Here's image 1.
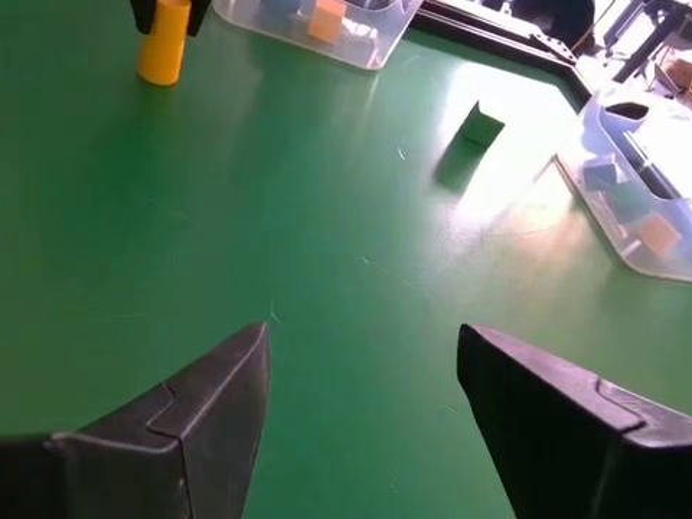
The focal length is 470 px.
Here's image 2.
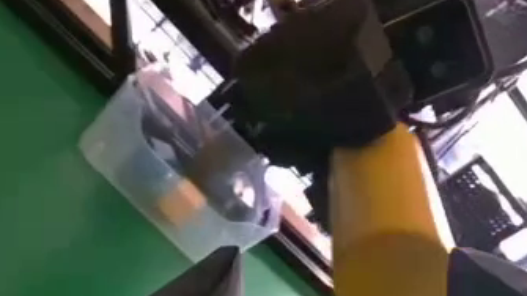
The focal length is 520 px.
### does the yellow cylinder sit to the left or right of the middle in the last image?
right

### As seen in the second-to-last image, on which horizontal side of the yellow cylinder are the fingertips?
right

